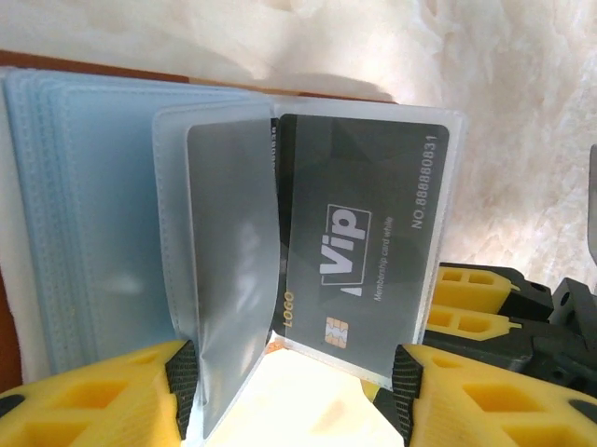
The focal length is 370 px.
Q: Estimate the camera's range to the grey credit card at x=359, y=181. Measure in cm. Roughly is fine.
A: About 11 cm.
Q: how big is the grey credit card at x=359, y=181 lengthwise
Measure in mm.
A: About 81 mm.
